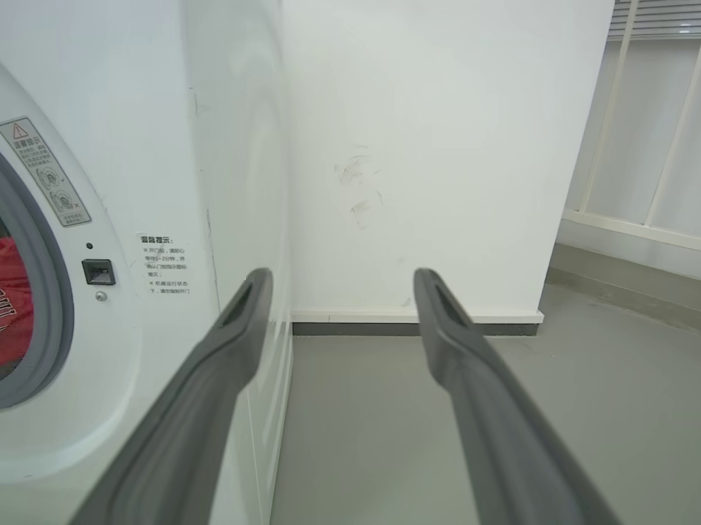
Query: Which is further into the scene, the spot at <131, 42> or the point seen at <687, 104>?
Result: The point seen at <687, 104>
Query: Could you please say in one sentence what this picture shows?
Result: The picture shows a robot gripper's view of a white front-loading laundry machine on the left, with a scuffed white wall and a plain grey floor ahead.
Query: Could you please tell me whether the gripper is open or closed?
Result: The gripper is open.
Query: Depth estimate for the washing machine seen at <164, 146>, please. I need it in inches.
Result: 9.1 in
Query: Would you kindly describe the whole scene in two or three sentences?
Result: A white front-loading machine stands on the left, with red fabric visible through its round door and printed labels on its front. Beyond it is a white wall with some scuff marks above a smooth grey floor, and a pale framed structure with horizontal slats is at the upper right. Two dark gripper fingers reach into view from the bottom.
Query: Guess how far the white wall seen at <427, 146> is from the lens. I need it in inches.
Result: 33.0 in
